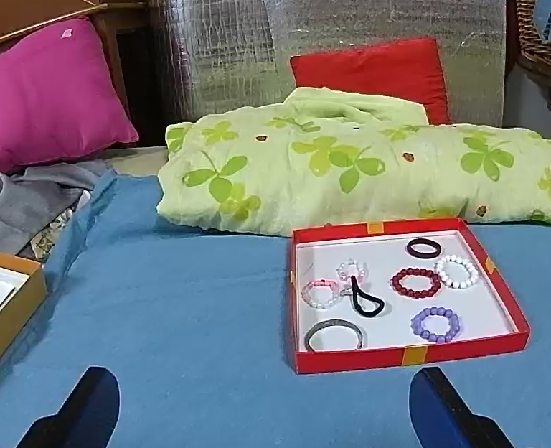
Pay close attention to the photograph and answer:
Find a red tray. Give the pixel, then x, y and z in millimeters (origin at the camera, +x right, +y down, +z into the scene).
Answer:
[409, 357], at (140, 137, 429)

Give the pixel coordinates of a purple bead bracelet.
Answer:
(438, 324)

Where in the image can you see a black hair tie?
(364,300)

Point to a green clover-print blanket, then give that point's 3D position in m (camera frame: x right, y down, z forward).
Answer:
[377,173], at (0.157, -0.079, 0.668)

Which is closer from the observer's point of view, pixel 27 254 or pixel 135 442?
pixel 135 442

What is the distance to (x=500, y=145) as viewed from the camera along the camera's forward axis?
26.65 inches

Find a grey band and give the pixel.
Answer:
[333, 336]

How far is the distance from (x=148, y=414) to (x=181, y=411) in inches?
1.40

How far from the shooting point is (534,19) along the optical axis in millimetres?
720

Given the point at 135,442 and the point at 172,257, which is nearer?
the point at 135,442

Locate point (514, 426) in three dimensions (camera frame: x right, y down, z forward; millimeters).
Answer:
(231, 189, 345)

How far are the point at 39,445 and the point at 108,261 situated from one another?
66.2 centimetres

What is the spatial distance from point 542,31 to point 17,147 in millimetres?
1123

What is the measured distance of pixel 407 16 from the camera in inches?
43.19

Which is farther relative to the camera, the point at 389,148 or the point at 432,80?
the point at 432,80

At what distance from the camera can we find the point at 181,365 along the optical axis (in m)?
0.471

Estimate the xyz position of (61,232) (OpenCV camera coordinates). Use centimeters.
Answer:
(-39.0, 1.2, 73.8)

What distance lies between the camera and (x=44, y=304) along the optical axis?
1.958ft

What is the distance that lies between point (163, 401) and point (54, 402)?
136 millimetres

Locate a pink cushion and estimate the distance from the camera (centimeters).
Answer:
(43, 105), 85.2 centimeters

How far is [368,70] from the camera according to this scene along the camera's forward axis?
1118 mm

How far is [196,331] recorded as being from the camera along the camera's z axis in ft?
1.709

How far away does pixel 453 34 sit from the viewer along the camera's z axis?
42.99 inches
